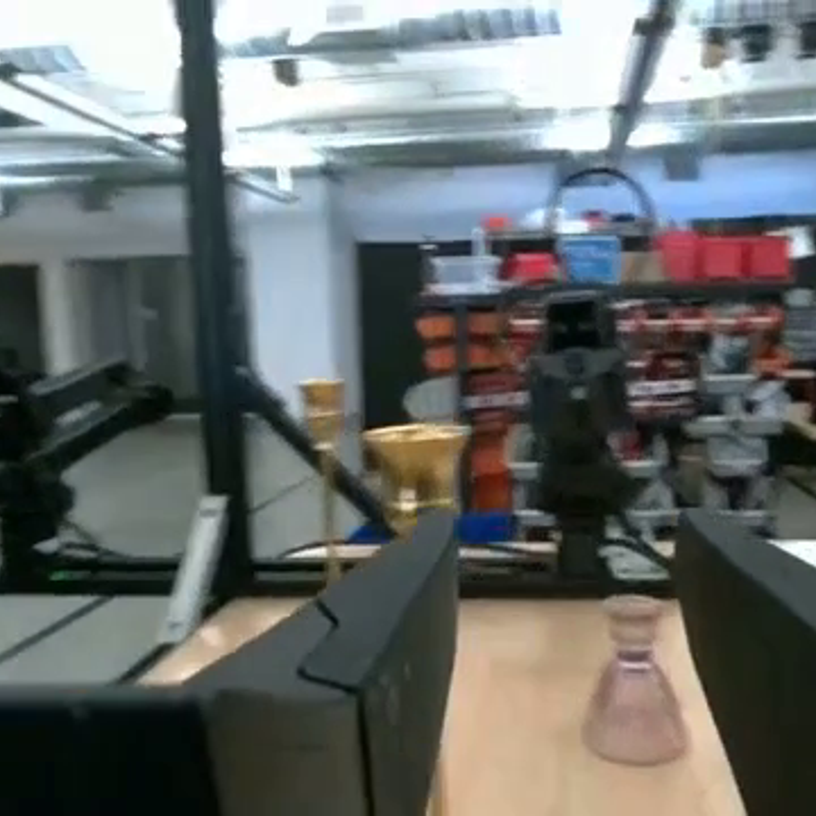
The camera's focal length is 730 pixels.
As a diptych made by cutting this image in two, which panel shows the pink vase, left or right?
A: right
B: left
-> A
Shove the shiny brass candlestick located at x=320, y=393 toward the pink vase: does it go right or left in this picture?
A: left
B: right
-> B
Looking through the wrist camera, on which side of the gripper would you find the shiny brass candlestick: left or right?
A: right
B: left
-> B
